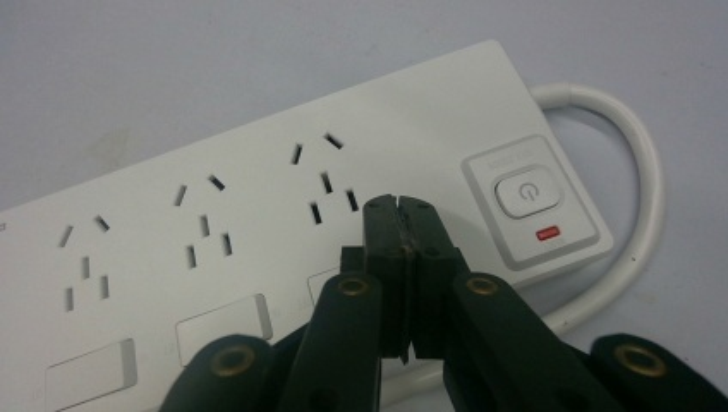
Give me the width of the power button, please. Answer in mm. Tell me briefly. Probably around 13 mm.
Let me know the depth of the power button. Answer in mm. Tell me briefly. Roughly 114 mm.
What is the true 3D distance from the small red indicator at (550, 232) to the power button at (529, 191) (mm)? Tell me briefly. It comes to 14 mm.
